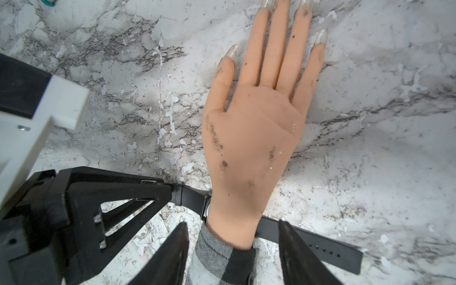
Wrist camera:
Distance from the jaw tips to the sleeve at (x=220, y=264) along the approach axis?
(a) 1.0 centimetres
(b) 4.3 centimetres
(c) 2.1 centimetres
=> (a)
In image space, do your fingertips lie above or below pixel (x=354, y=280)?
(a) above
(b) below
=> (a)
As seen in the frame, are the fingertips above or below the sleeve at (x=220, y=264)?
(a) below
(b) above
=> (b)
